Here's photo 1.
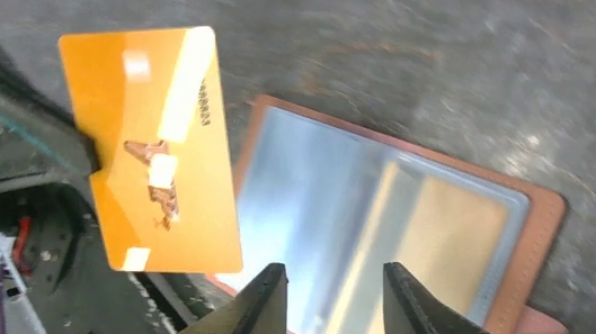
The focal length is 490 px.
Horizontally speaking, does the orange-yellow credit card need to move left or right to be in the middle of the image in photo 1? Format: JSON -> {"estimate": "right"}
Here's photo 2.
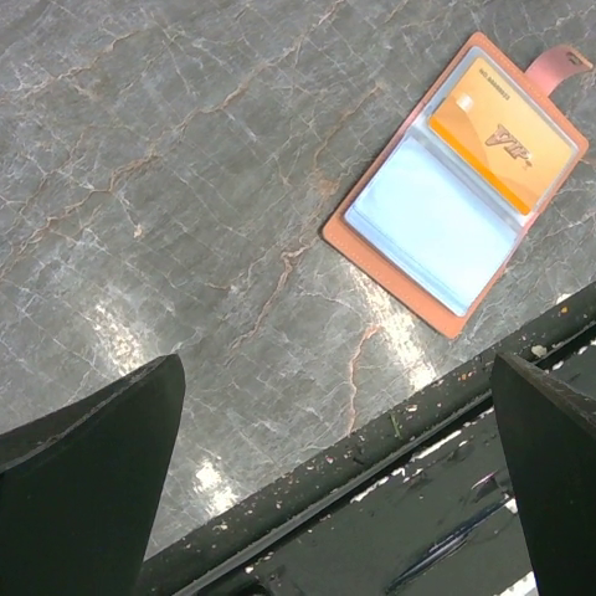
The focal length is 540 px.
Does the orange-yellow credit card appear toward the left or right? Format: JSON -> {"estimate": "right"}
